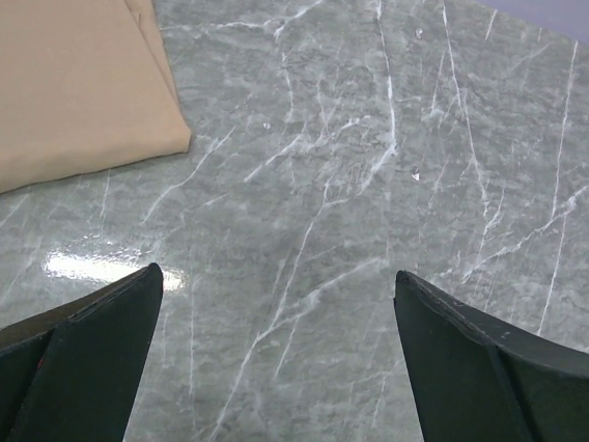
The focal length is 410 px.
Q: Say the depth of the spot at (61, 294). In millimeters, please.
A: 324 millimeters
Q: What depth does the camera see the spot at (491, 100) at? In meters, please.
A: 0.528 meters
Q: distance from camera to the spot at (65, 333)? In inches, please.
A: 3.4 inches
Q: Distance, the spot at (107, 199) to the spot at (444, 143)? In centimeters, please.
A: 37.4 centimeters
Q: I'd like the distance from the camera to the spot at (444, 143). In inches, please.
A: 19.1 inches
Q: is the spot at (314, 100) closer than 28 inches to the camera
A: yes
